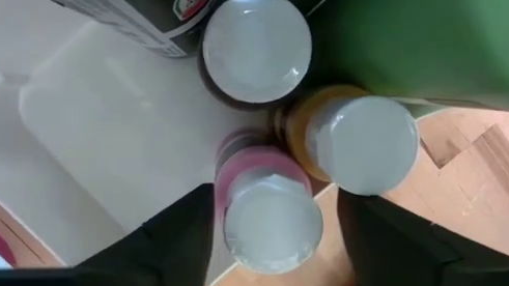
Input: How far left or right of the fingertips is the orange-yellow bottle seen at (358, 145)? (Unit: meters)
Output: Right 0.017 m
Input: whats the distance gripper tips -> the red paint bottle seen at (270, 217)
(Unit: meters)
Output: Approx. 0.026 m
